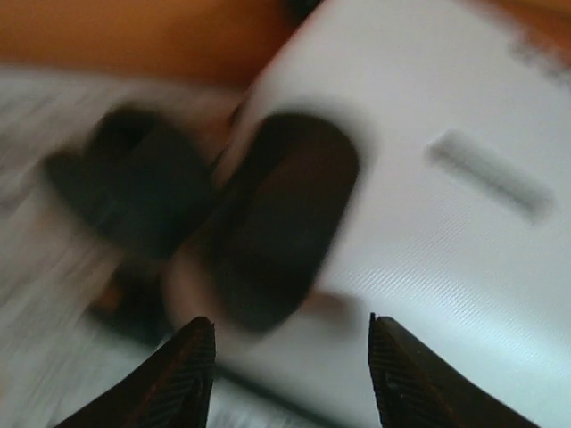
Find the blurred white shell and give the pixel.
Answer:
(446, 232)

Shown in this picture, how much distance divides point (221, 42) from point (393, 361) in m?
0.444

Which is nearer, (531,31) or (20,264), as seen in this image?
(20,264)

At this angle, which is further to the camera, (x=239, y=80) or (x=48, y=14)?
(x=239, y=80)

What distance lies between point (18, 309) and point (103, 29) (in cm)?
30.2

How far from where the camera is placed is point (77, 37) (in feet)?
1.252

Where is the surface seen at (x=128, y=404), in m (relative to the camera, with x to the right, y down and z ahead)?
(-0.024, 0.030, 0.053)

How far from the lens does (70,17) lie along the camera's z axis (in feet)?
1.188

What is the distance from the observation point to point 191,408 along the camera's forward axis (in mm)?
80

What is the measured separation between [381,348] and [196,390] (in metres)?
0.044

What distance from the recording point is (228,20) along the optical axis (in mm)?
409

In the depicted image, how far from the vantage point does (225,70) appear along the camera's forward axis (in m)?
0.464

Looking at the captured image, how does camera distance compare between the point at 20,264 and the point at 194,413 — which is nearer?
the point at 194,413

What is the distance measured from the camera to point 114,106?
0.387m

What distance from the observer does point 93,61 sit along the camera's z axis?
1.338 feet

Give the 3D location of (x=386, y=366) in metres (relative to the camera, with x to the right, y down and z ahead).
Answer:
(0.023, 0.034, 0.078)

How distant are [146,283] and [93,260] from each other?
0.089 metres

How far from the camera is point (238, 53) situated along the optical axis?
44.8 cm

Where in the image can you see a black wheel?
[277, 224]
